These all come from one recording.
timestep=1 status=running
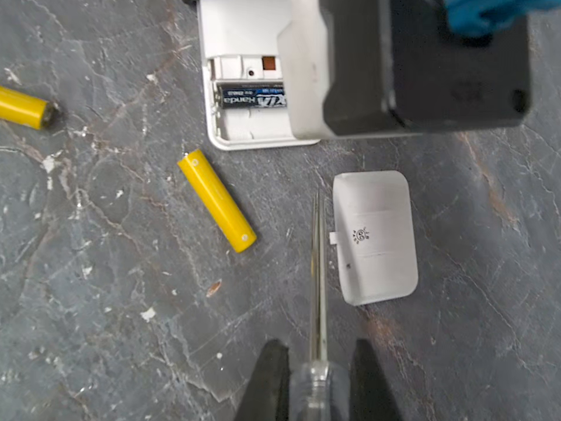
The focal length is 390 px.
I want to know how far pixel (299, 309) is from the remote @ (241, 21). 4.7 inches
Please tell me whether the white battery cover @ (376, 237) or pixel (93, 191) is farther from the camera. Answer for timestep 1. The white battery cover @ (376, 237)
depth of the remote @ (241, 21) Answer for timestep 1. 6.2 inches
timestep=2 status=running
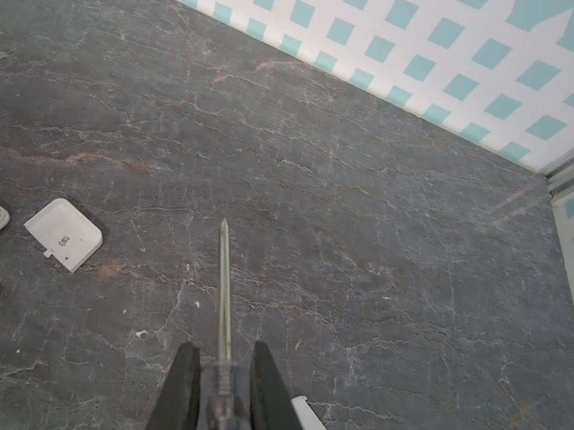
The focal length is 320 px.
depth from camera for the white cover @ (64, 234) 9.5 inches
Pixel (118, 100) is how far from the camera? 12.7 inches
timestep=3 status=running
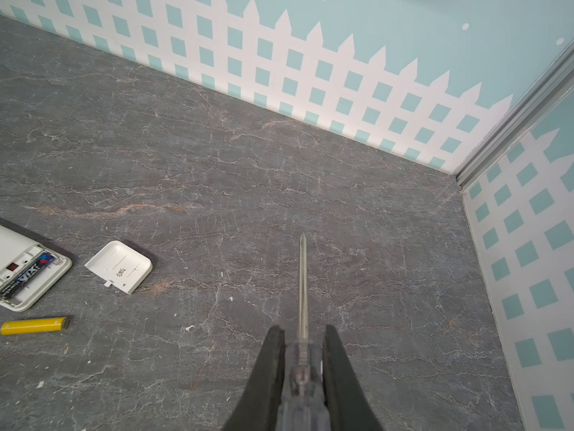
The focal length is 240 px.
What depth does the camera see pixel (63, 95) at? 16.4 inches
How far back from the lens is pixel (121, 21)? 19.7 inches
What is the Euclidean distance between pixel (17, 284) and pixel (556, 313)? 23.5 inches
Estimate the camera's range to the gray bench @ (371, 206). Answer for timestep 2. 14.8 inches
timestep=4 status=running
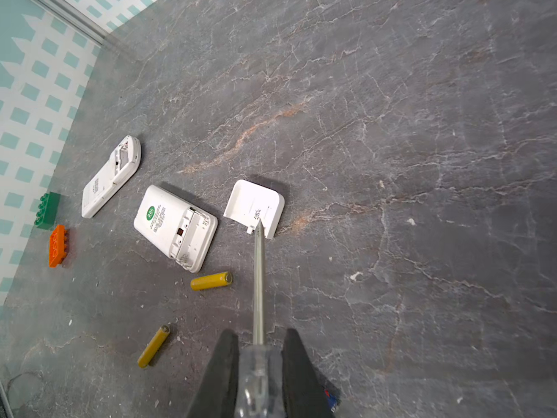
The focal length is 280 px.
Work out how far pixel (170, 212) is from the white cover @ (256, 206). 4.1 inches
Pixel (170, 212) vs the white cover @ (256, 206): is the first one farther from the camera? Yes
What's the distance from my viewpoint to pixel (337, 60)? 9.6 inches
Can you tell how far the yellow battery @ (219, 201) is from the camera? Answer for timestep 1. 6.5 inches
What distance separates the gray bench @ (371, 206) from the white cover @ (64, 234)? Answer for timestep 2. 12.0 inches
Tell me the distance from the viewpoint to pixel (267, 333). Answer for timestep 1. 7.0 inches
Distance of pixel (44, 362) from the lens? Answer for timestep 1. 6.1 inches
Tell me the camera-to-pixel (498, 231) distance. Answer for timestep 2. 16.7 inches
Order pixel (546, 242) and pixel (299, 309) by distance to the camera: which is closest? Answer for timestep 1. Pixel (299, 309)
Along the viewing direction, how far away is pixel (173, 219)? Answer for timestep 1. 6.6 inches
